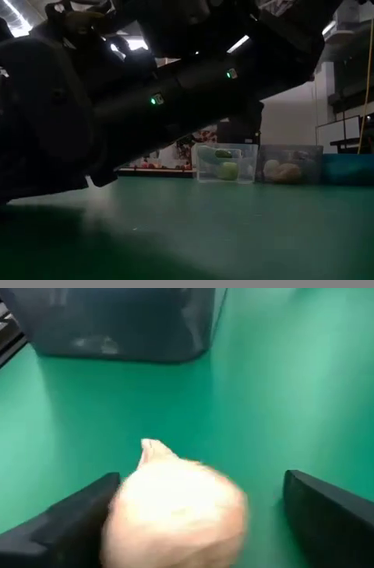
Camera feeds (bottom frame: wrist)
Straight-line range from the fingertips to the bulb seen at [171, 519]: 3.5 cm.
